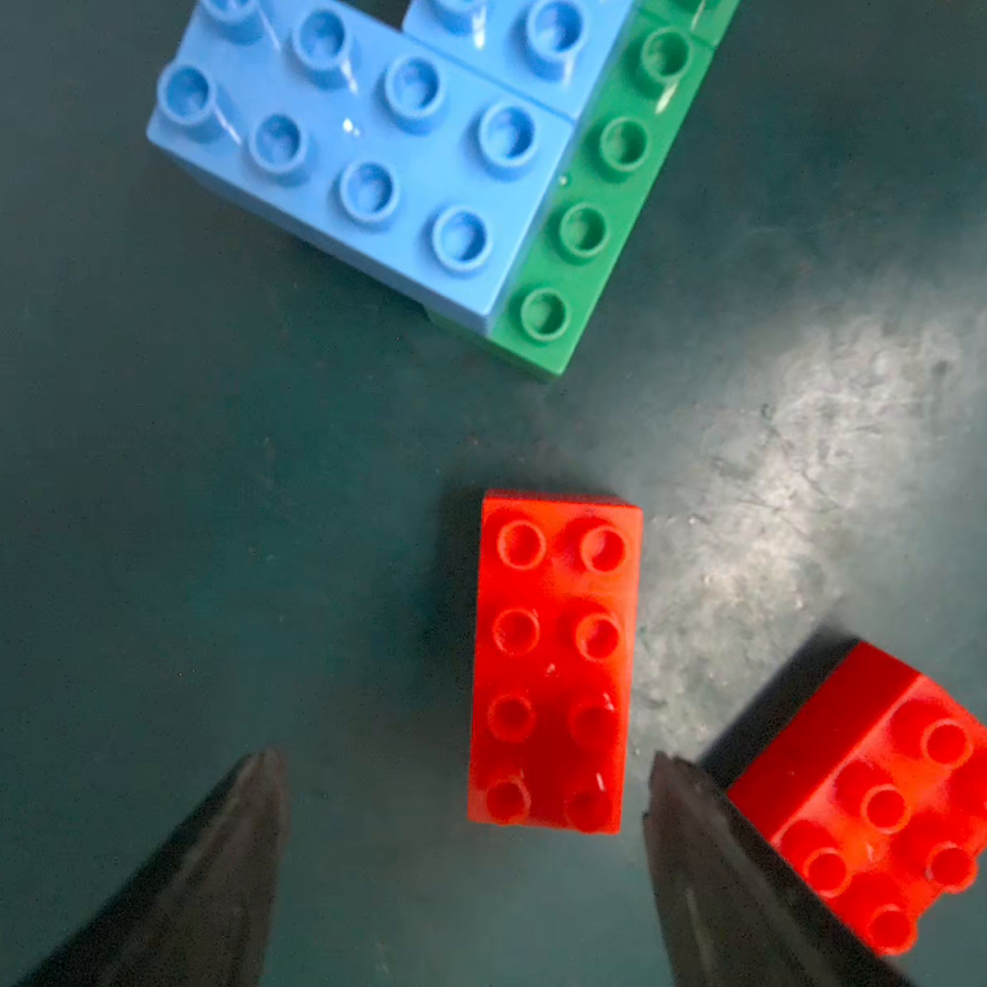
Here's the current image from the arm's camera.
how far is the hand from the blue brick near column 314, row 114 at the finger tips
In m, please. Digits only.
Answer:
0.108
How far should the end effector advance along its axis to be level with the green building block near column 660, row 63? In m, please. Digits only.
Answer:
0.058
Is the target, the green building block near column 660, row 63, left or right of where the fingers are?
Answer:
right
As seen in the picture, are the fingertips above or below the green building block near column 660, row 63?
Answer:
below
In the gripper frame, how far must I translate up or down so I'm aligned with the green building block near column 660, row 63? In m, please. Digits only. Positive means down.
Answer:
-0.106
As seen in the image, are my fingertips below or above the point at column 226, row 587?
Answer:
below
